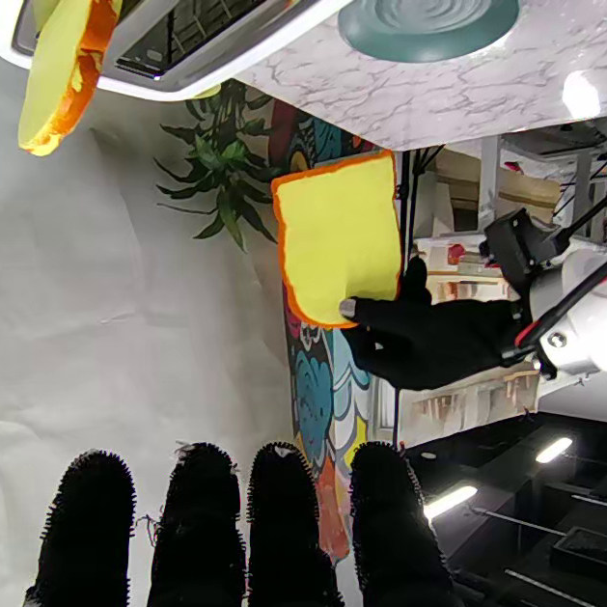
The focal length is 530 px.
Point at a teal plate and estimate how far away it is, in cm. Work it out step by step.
Position in the image: (402, 30)
Edges: (340, 31), (508, 31)
Apparent size = 508 - 340 = 168 px
Actual size ~ 17.6 cm
Depth = focal length * actual size / apparent size = 530 * 17.6 / 168 = 55.5 cm
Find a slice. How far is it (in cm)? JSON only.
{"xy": [46, 97], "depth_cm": 24.1}
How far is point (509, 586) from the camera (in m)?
3.877
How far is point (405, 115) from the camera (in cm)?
86.7
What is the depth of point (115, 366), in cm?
85.8
